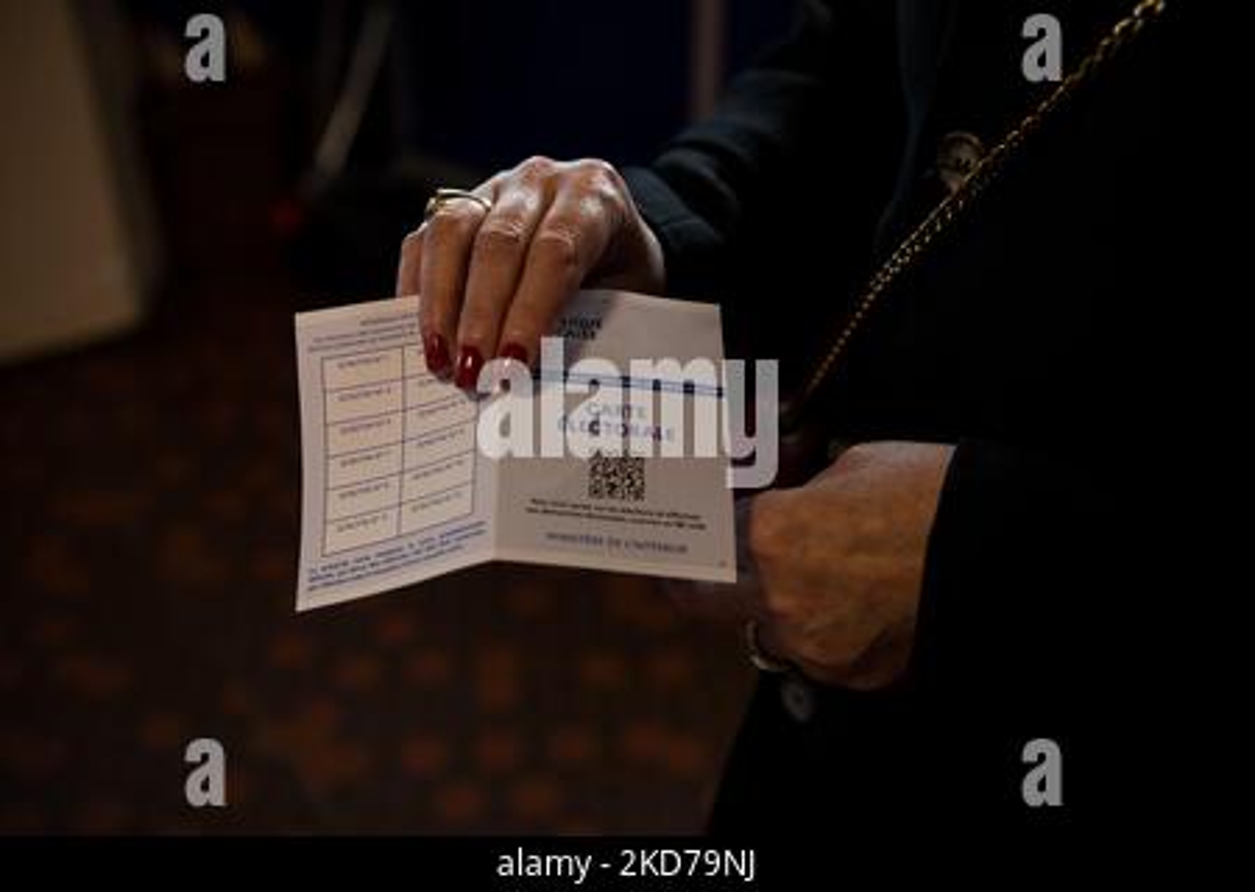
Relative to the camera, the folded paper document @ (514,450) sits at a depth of 65.6 centimetres.
